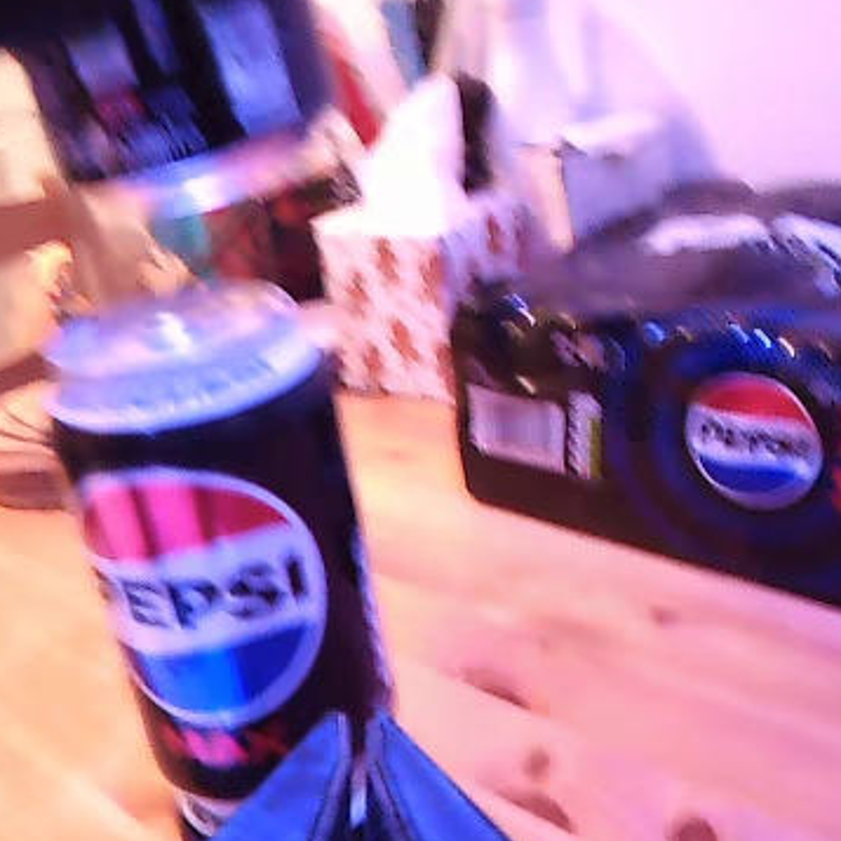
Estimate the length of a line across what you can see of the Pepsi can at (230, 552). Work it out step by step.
True size ~ 5.9 cm
Opposite edges: (100, 587), (354, 519)
Size in the image = sqrt((354 - 100)**2 + (587 - 519)**2) = 263 px
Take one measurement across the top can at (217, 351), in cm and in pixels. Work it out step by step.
True size ~ 5.2 cm
Opposite edges: (58, 385), (304, 333)
Size in the image = sqrt((304 - 58)**2 + (385 - 333)**2) = 251 px
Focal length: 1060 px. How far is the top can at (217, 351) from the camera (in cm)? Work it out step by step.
Depth = focal length * true size / size in the image = 1060 * 5.2 / 251 = 22.0 cm
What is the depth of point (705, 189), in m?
0.67
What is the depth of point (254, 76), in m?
0.21
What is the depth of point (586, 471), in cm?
54.2
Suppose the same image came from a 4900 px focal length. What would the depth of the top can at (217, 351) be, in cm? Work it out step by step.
Depth = focal length * true size / size in the image = 4900 * 5.2 / 251 = 101.5 cm
